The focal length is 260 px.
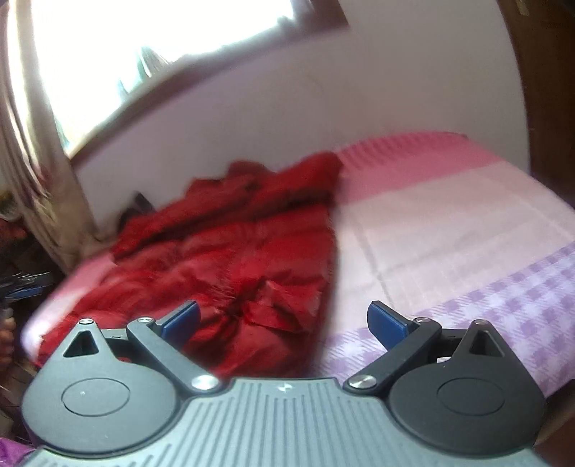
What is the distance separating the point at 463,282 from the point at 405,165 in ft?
1.08

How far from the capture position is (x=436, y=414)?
36mm

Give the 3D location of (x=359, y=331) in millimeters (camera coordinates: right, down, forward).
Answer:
(63, 81, 203)

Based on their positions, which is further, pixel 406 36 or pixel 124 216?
pixel 124 216

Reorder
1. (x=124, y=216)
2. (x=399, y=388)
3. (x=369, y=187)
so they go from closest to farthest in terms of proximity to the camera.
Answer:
(x=399, y=388) → (x=369, y=187) → (x=124, y=216)

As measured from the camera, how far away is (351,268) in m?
0.28

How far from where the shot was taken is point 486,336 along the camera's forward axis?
0.06 m

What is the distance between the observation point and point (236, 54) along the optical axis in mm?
581

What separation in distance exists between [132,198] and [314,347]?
0.90 meters

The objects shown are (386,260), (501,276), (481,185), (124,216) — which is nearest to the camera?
(501,276)

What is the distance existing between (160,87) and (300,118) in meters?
0.43

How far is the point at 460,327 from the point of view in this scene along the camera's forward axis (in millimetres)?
160

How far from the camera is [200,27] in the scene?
593 millimetres

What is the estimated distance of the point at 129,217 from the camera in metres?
0.80

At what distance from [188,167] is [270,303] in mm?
676

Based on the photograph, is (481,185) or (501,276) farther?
(481,185)

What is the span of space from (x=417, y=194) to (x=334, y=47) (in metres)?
0.45

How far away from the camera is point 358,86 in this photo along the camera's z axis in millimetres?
578

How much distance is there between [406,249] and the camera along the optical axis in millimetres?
269

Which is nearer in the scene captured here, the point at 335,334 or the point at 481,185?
the point at 335,334

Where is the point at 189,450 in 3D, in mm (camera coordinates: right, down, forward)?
(-15, 36, 31)

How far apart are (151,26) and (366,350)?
3.543 feet

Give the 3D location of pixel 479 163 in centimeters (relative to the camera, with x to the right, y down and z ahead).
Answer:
(35.8, -12.8, 37.3)
